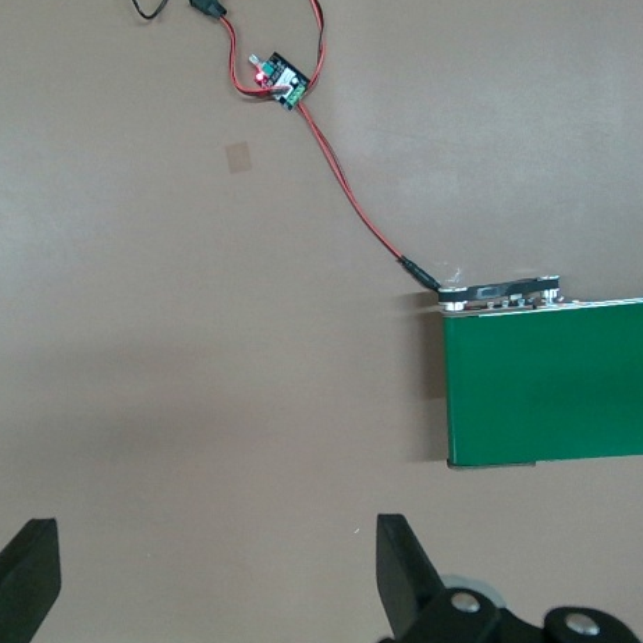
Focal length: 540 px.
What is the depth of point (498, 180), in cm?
54.8
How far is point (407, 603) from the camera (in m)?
0.12
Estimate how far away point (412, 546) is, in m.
0.13
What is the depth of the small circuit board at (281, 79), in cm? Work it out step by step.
Physical span: about 6.7 cm
Edge pixels: (252, 54), (301, 97)
Span in pixels = sqrt((301 - 252)^2 + (97 - 54)^2) = 65 px
Distance = focal length * physical span / span in pixels = 540 * 6.7 / 65 = 55.7 cm
